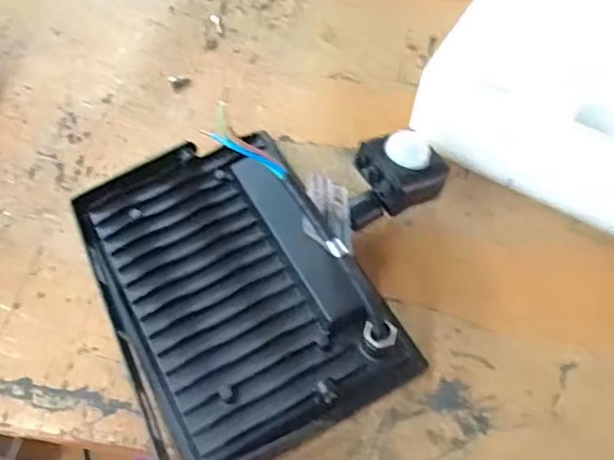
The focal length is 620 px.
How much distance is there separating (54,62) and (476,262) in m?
0.329

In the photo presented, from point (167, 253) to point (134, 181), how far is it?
5.2cm

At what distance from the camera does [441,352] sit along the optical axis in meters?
0.330

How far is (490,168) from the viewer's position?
0.381 meters

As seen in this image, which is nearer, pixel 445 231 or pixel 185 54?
pixel 445 231

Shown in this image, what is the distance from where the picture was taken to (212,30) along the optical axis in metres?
0.462

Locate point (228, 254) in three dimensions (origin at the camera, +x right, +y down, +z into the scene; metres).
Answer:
(-0.043, 0.014, 0.339)

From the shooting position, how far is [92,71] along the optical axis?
0.441m

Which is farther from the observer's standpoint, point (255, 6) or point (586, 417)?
point (255, 6)

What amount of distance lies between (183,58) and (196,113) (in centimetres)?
5.5

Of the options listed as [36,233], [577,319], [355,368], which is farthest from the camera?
[36,233]

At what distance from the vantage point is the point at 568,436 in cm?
30.5

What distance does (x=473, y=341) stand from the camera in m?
0.334

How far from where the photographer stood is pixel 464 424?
30.8 centimetres

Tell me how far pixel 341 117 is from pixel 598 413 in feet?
0.775

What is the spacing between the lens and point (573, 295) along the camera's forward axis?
33.9 cm

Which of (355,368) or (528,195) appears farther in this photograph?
(528,195)

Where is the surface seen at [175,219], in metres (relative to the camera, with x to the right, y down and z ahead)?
(-0.076, -0.006, 0.352)

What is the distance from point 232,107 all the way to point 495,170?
177 millimetres

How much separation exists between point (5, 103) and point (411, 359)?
326mm

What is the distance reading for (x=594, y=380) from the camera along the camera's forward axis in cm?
31.8

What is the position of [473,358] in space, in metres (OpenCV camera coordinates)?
(0.089, 0.068, 0.328)

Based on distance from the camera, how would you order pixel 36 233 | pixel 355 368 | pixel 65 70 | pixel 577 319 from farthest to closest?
pixel 65 70, pixel 36 233, pixel 577 319, pixel 355 368
